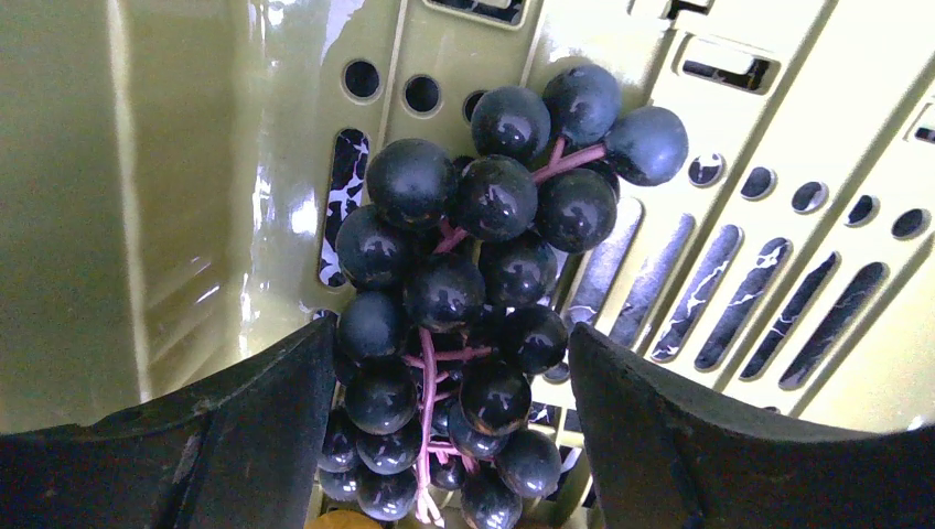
**Question:** Would you say the basket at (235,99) is less than 20 cm from the gripper's fingertips? Answer in JSON.
**Answer:** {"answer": true}

